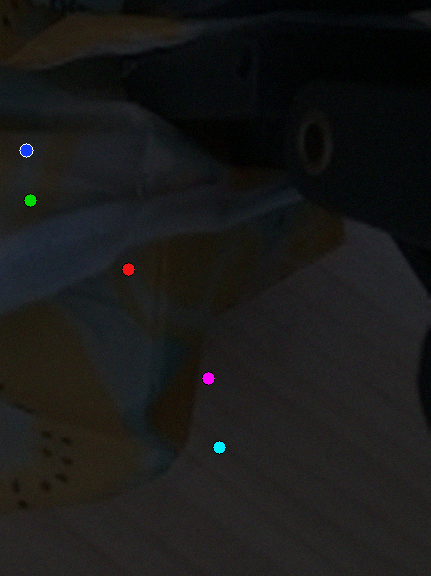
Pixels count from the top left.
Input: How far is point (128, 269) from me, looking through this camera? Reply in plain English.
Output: Maybe 9.5 cm.
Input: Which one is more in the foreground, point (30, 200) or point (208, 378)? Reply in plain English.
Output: Pretty sure it's point (30, 200).
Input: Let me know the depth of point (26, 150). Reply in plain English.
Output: About 9.1 cm.
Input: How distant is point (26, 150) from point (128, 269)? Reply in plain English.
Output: 1.9 cm
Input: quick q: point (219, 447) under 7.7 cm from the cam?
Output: nope
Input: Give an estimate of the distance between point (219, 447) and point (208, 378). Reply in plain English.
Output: About 1.4 cm, straight-line.
